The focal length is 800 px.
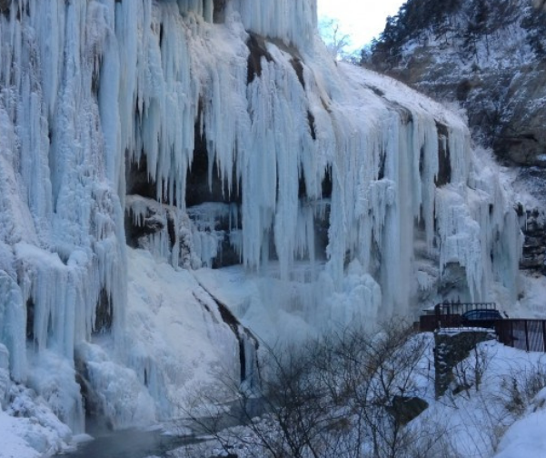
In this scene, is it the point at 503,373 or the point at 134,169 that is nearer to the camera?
the point at 503,373

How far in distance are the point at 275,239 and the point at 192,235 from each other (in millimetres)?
3174

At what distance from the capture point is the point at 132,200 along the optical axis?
1125 inches

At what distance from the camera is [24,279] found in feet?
62.9

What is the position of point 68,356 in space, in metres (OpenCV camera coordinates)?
(-5.06, 3.16, 19.72)

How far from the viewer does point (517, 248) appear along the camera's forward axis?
39468 mm

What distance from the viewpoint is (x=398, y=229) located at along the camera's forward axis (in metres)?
32.2

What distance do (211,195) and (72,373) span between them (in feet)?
43.9

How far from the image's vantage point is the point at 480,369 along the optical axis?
15.4 m

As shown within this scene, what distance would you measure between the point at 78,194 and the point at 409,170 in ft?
52.9

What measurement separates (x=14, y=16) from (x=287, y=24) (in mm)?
14566

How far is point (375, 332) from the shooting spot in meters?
26.6

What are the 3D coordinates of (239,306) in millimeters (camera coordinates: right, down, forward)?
(-1257, 2905, 29886)

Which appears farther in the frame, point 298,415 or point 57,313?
point 57,313

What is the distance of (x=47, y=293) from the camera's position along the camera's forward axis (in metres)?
19.6

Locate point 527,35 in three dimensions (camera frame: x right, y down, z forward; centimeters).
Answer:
(1584, -1201, 5048)

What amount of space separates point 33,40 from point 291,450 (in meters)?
15.8

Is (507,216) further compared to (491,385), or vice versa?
(507,216)

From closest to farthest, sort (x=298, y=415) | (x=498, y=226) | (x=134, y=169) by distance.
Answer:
1. (x=298, y=415)
2. (x=134, y=169)
3. (x=498, y=226)

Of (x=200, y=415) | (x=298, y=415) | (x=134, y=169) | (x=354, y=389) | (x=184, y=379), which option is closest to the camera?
(x=298, y=415)

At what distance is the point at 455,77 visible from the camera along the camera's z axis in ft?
169

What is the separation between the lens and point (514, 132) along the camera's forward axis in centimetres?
4766

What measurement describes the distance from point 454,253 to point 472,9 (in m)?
26.3
